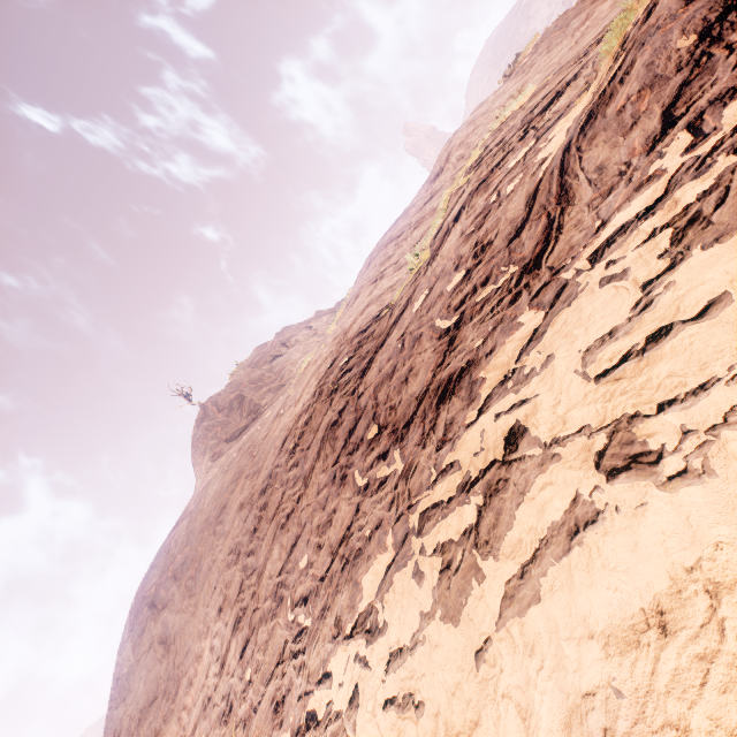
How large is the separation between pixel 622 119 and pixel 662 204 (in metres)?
1.47

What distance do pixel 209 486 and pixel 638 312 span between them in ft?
72.3

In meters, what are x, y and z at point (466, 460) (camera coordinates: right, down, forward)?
(0.95, 0.89, 3.56)

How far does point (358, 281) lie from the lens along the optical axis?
45.9ft

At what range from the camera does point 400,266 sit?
37.8 feet

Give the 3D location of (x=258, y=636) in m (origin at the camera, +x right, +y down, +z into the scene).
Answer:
(-2.41, 5.87, 8.09)

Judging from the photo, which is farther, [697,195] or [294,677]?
[294,677]

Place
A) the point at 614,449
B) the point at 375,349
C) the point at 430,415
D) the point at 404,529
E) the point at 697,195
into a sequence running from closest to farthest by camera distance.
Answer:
the point at 614,449, the point at 697,195, the point at 404,529, the point at 430,415, the point at 375,349

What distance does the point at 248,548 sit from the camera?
11.1 metres

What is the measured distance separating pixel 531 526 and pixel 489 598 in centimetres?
52

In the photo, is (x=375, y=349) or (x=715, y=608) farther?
(x=375, y=349)

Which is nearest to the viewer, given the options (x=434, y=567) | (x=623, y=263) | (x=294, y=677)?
(x=623, y=263)

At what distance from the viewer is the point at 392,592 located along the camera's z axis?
379 cm

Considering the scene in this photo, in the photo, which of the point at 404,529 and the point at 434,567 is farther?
the point at 404,529

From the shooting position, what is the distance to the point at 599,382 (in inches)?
92.7

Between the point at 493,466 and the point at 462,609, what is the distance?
1.07 m

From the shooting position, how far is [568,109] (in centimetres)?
595

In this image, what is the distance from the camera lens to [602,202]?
3615 millimetres

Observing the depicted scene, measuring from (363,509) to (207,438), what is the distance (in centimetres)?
2798

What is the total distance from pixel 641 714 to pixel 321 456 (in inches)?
299

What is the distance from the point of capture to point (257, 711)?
21.5ft

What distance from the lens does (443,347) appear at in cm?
549

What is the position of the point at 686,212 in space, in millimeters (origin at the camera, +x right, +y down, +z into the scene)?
(2143, -1050, 2480)
